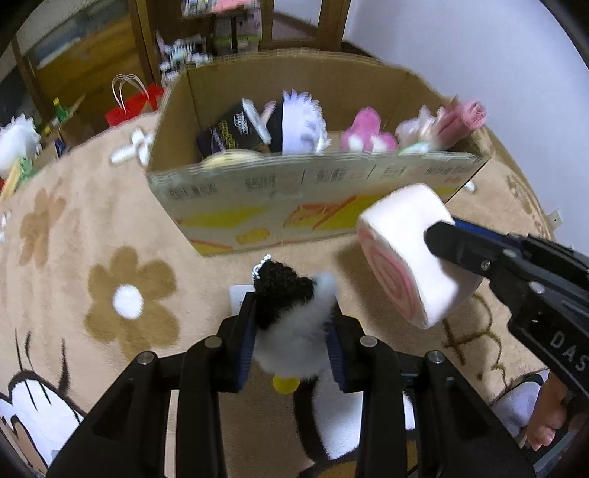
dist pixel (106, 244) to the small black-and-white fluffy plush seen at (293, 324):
8 inches
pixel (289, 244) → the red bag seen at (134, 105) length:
30 inches
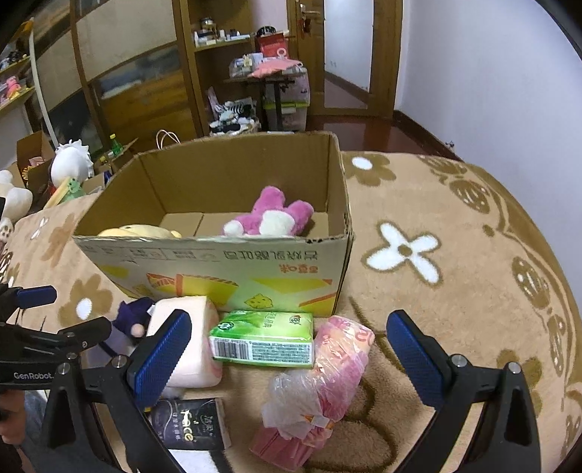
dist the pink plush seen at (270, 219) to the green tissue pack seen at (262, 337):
5 inches
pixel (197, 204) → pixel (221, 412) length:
10 inches
